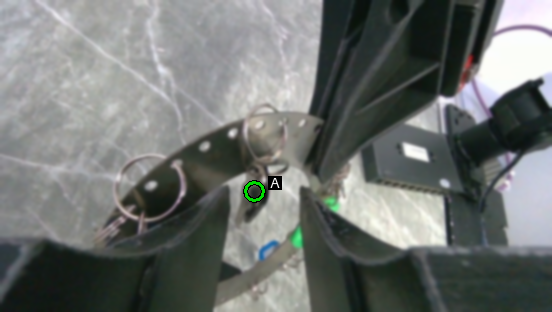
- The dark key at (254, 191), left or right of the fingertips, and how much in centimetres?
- left 0.4 cm
